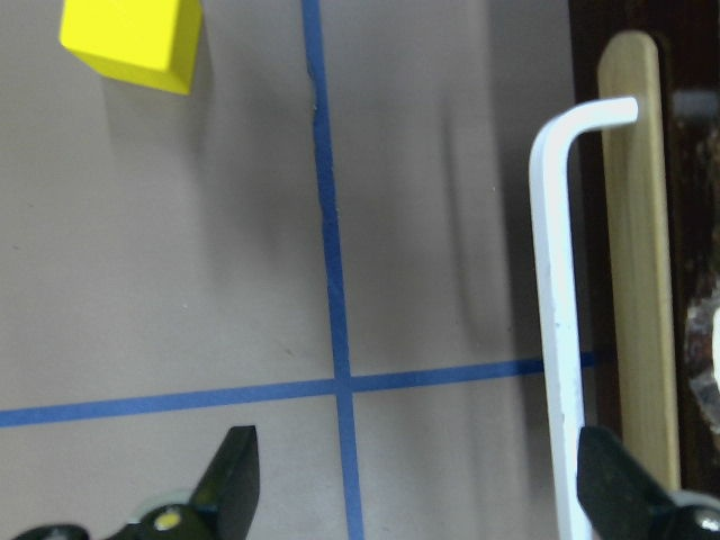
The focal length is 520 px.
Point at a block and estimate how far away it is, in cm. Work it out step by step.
Pixel: (138, 42)
Edges: (60, 27), (196, 48)
Apparent size = √((196 − 60)² + (48 − 27)²) = 138 px
True size ≈ 6.4 cm
Distance = focal length × true size ÷ apparent size = 520 × 6.4 ÷ 138 = 24.1 cm
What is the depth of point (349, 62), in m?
0.300
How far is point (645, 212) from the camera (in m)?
0.176
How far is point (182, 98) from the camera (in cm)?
29.1
